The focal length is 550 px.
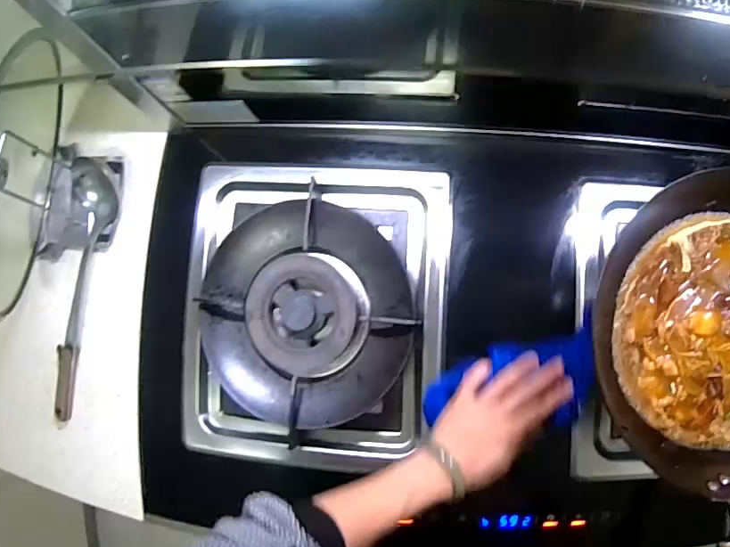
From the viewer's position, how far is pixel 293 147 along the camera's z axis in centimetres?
70.1

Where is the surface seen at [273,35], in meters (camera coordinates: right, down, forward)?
(-0.135, -0.303, 0.670)

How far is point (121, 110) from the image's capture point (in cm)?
68.5

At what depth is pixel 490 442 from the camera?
1.694ft

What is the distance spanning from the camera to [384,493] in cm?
46.6

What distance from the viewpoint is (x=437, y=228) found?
0.596m

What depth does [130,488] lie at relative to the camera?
2.053 ft

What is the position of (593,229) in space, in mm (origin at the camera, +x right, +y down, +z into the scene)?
(251, -48, 568)

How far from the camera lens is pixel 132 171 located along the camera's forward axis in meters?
0.675

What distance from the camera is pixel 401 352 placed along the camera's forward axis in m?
0.570

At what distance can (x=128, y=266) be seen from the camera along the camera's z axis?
66.3 centimetres

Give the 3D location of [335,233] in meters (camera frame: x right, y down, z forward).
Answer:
(-0.032, -0.043, 0.599)
